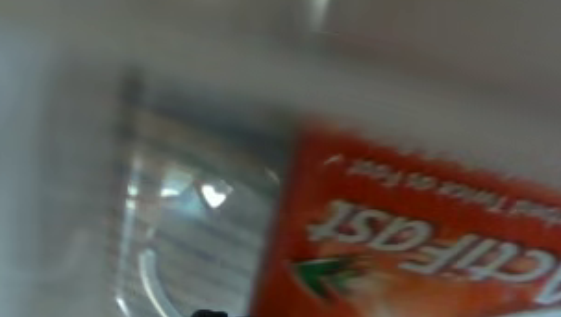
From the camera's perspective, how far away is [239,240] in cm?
13.5

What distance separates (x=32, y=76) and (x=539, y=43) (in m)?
0.100

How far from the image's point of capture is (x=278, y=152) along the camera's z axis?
0.124 meters

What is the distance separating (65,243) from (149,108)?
0.149 ft

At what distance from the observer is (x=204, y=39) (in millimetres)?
116

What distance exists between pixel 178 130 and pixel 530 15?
0.228 feet

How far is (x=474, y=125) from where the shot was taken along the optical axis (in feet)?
0.374

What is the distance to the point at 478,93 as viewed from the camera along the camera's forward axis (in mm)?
112

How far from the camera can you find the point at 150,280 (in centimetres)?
14.5

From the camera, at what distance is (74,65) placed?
123 millimetres

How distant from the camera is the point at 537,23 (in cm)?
10.5

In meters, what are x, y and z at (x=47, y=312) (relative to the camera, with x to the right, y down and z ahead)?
(-0.062, 0.041, 0.157)

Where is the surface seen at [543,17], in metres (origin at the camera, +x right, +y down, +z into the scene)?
(0.044, -0.024, 0.104)

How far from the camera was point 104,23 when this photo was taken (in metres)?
0.118

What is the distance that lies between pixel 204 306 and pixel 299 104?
5.8cm

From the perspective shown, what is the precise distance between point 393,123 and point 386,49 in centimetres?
1.4

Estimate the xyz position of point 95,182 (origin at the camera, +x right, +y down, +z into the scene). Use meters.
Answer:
(-0.043, 0.006, 0.135)
